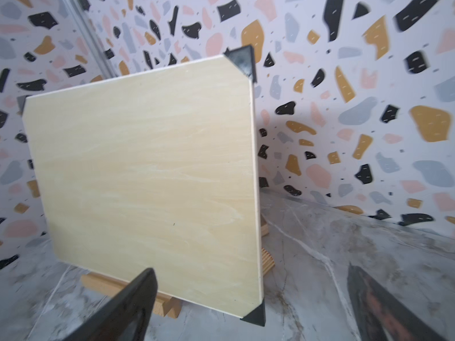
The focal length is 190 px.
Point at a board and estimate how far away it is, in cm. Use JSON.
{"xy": [142, 145], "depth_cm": 25.6}
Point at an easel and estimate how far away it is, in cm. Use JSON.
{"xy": [167, 306], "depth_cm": 28.8}
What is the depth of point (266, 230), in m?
0.41
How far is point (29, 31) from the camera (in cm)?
52.5
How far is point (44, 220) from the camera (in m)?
0.59
